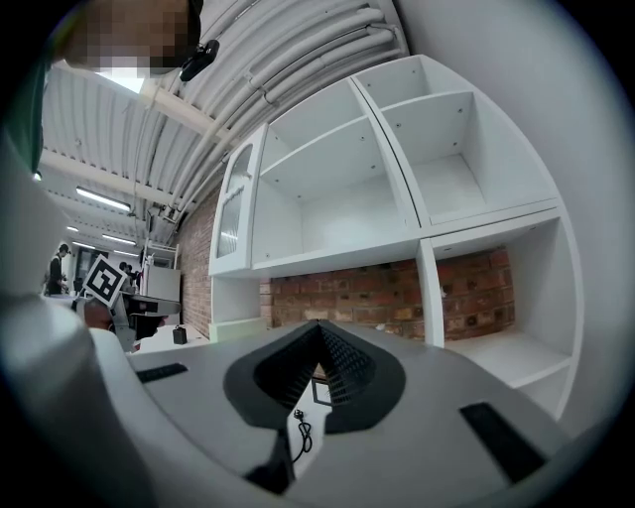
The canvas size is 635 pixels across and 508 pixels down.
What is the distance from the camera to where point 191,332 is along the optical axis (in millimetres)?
1219

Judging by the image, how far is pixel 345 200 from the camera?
56.0 cm

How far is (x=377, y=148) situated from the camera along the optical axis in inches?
15.30

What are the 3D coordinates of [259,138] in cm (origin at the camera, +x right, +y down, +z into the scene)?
(-25.7, -46.8, 53.3)

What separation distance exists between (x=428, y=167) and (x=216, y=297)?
943 mm

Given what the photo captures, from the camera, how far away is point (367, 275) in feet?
1.759

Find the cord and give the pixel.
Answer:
(303, 430)

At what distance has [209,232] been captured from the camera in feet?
4.814

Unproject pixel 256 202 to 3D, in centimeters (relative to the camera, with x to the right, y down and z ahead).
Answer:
(-20.4, -14.6, 45.3)

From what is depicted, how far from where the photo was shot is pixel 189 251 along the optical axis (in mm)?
1916

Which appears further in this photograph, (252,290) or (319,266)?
(252,290)

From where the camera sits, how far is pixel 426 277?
208mm

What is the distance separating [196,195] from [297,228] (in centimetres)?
245.5

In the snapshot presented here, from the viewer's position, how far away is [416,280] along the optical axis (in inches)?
17.56

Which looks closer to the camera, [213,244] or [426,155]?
[426,155]

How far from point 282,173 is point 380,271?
48.8 cm

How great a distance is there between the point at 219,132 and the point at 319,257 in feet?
6.510

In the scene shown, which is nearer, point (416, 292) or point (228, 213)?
point (416, 292)
